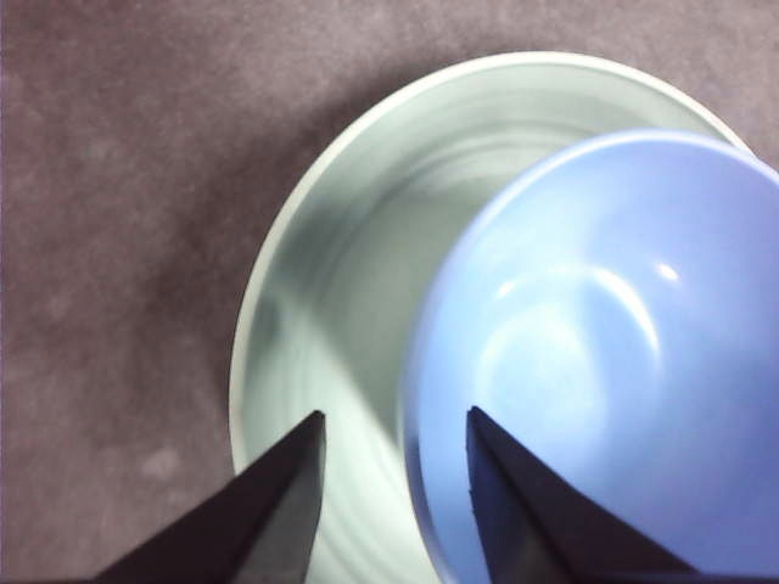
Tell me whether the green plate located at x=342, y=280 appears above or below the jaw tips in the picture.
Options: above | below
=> above
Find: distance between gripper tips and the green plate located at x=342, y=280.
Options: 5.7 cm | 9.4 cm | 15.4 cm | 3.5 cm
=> 5.7 cm
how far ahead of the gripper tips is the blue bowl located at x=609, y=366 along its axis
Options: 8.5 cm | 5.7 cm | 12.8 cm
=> 5.7 cm
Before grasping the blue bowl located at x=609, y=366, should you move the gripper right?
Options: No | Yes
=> Yes
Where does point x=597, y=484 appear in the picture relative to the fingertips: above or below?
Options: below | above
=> below
